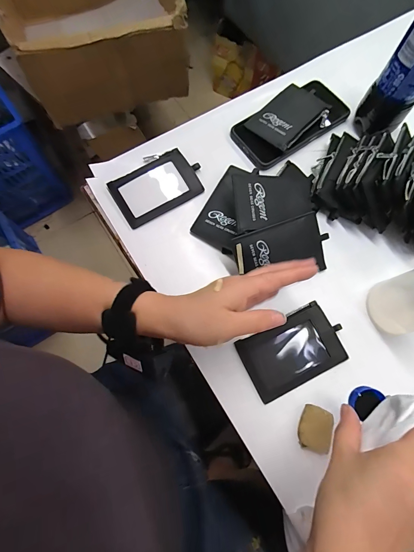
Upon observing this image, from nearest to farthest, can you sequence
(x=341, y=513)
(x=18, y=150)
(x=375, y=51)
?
1. (x=341, y=513)
2. (x=375, y=51)
3. (x=18, y=150)

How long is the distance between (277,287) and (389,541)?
0.179 m

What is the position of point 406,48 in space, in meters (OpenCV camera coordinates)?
(0.230, -0.261, 0.345)

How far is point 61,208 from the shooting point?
4.007ft

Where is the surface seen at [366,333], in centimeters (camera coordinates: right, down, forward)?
(18.7, 6.7, 35.1)

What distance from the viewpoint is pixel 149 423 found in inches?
17.51

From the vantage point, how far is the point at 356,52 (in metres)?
0.510

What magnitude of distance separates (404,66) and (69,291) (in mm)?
459

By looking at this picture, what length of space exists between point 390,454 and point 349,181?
0.289m

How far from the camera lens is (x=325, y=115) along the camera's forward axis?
0.427m

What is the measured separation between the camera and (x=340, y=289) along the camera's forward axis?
36.6cm

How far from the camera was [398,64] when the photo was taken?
1.176ft

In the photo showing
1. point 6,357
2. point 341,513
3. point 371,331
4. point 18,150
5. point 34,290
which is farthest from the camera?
point 18,150

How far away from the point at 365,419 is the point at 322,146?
1.187 ft

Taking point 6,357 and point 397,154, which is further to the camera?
point 397,154

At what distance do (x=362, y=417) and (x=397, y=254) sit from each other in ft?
0.758

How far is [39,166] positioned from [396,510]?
1238mm

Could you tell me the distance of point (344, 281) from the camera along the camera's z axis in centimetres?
37.0

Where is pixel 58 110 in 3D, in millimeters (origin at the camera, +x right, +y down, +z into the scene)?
(-376, -419, 757)

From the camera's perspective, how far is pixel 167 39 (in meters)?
0.664

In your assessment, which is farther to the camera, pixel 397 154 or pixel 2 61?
pixel 2 61

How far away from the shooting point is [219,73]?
139.0 centimetres

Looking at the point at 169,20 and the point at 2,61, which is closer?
the point at 169,20
